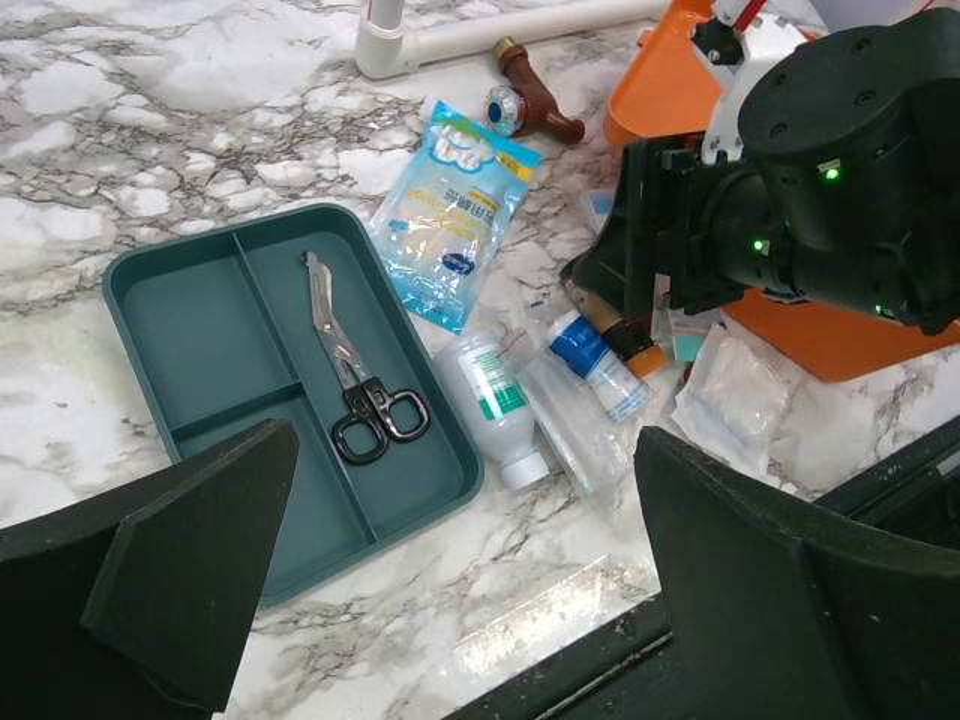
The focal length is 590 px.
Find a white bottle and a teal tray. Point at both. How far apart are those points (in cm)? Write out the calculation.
White bottle: at (485, 390), depth ≈ 36.0 cm
Teal tray: at (212, 306), depth ≈ 36.4 cm
Difference in the image plane ≈ 17.8 cm
Depth difference = 36.4 - 36.0 = 0.4 cm
Distance = √(difference in the image plane² + depth difference²) = √(17.8² + 0.4²) = 17.8 cm
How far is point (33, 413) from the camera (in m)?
0.31
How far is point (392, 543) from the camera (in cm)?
35.2
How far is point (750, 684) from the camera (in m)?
0.08
